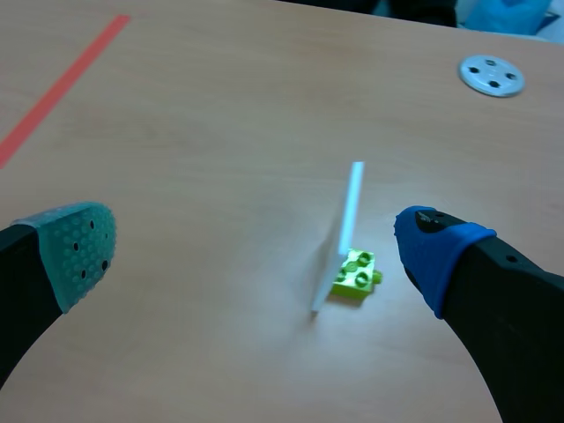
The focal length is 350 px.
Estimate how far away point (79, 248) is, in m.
0.096
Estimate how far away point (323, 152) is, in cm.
34.6
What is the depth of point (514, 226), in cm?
30.6
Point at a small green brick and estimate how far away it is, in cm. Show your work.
Pixel: (357, 278)
Edges: (349, 297), (370, 253)
Apparent size = √((370 − 349)² + (297 − 253)²) = 49 px
Actual size ≈ 3.7 cm
Distance = focal length × actual size / apparent size = 350 × 3.7 / 49 = 26.4 cm
